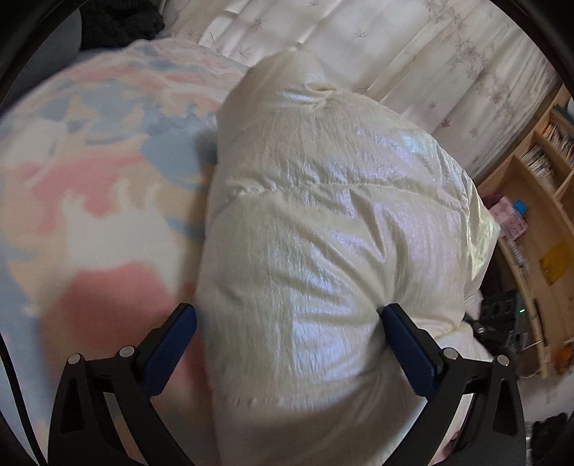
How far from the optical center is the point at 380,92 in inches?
31.39

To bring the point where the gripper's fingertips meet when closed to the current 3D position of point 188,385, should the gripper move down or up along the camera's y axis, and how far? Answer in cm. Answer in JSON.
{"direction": "down", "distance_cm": 5.0}

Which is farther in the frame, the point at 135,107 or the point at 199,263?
the point at 135,107

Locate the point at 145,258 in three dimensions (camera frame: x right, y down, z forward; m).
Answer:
(-0.101, 0.011, 0.136)

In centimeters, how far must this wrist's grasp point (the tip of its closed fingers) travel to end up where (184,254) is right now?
8.6

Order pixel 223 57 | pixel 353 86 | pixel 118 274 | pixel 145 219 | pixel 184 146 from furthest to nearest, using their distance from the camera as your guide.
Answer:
pixel 353 86 → pixel 223 57 → pixel 184 146 → pixel 145 219 → pixel 118 274

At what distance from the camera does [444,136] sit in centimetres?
88.7

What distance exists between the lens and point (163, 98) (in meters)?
0.227

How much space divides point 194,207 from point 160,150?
0.080m

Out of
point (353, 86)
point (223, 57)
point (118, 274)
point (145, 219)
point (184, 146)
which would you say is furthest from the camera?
point (353, 86)

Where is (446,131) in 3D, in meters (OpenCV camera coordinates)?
(0.887, -0.622, 0.863)

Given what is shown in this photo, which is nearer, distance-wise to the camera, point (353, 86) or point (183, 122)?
point (183, 122)

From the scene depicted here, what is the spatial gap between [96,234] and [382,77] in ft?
3.697

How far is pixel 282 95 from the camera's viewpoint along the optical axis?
0.126 meters

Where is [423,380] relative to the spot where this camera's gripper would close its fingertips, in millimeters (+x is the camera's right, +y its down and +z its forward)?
(51, 16, -72)

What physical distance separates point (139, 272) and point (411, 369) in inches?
6.55

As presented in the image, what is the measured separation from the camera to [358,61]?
67.7cm

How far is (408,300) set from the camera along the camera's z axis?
112mm

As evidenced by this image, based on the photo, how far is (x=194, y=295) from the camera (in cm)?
14.3

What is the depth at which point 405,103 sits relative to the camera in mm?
824

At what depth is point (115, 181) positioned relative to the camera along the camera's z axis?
14.3 cm

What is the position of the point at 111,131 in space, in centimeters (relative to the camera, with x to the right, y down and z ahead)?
(-18.5, -11.9, 15.7)

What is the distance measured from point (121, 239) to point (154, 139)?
0.125 meters

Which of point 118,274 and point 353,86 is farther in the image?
point 353,86

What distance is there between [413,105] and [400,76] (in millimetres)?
183

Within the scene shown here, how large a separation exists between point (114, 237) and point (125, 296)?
1.82 inches

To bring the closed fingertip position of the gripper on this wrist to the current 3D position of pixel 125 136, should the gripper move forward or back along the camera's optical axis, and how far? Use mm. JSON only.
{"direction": "forward", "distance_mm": 36}
